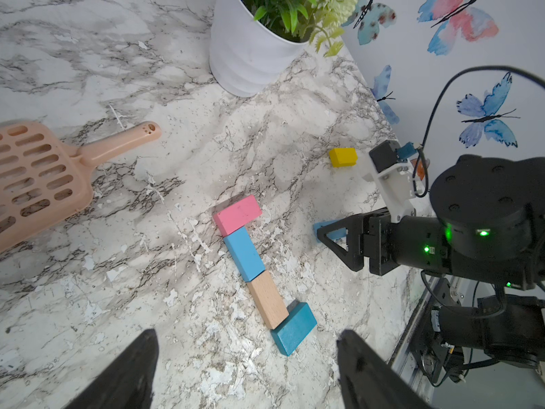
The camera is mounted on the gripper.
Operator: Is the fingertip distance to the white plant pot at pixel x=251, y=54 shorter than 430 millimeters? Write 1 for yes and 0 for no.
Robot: 1
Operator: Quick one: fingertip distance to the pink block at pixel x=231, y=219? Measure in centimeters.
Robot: about 19.4 centimeters
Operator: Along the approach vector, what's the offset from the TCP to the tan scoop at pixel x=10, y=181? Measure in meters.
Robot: about 0.118 meters
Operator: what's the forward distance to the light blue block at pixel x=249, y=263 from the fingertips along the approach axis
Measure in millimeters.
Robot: about 159 millimeters
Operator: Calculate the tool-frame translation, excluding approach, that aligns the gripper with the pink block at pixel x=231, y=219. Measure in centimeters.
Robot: left: 1.9 centimeters, down: 5.2 centimeters
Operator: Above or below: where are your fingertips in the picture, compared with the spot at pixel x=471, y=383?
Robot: above
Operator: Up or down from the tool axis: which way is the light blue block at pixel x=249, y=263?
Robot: down
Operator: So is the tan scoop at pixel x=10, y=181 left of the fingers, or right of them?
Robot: left
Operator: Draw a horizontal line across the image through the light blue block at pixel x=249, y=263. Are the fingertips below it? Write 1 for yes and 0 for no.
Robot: 1
